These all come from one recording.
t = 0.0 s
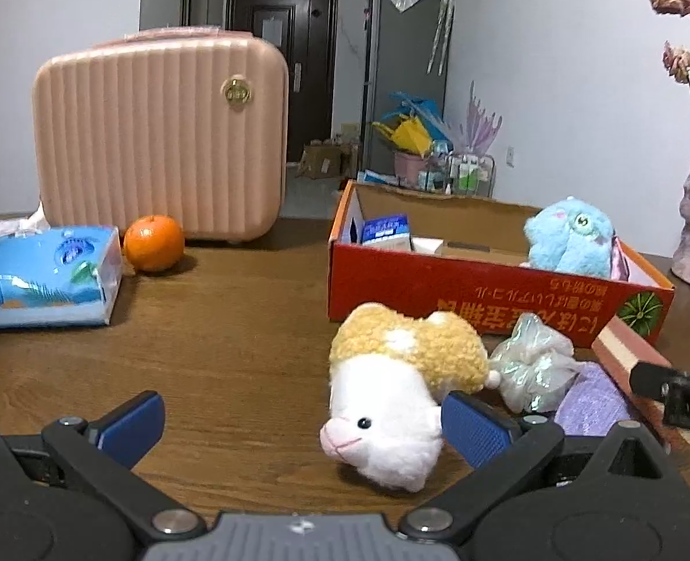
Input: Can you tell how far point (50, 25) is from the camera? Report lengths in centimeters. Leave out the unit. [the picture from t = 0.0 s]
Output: 195.7
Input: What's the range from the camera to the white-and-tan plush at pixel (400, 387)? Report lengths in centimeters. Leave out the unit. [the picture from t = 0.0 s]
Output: 21.9
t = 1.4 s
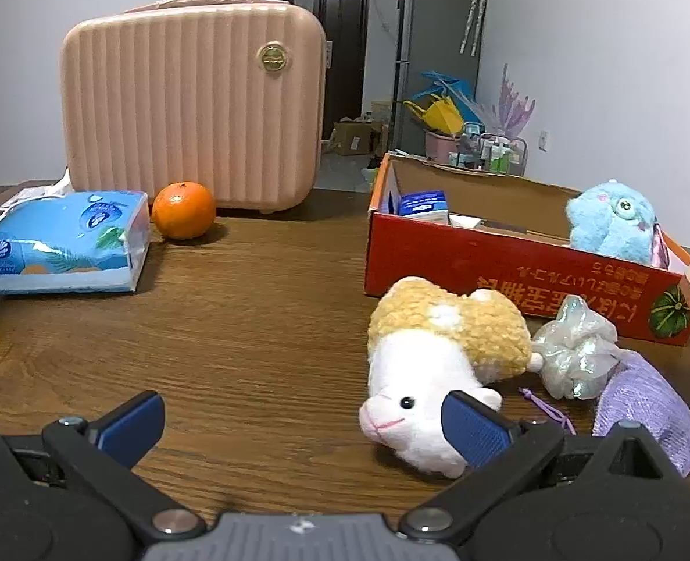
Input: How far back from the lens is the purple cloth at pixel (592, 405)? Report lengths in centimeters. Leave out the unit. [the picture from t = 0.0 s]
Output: 22.3
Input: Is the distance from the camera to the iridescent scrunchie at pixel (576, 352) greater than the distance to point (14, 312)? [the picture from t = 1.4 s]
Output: no
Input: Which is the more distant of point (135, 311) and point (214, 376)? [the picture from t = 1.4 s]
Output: point (135, 311)
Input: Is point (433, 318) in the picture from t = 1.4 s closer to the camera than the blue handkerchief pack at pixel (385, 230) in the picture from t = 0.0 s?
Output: yes
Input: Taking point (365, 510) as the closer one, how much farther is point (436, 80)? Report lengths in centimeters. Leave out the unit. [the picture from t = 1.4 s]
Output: 236.2
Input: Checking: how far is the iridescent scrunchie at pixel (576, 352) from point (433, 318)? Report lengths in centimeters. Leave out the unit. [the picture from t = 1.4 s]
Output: 9.5
